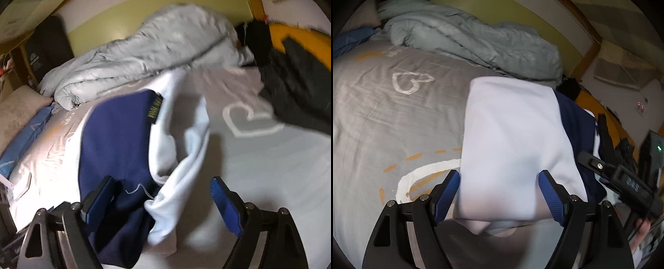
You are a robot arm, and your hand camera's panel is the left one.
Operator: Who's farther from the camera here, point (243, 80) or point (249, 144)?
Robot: point (243, 80)
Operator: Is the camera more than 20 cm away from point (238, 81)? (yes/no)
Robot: yes
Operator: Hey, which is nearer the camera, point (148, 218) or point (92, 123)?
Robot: point (148, 218)
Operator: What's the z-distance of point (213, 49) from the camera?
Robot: 47.4 cm
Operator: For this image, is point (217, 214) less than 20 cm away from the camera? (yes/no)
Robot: yes
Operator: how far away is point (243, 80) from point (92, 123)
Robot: 43.6 cm
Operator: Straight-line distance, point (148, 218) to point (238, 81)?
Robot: 43.4 cm
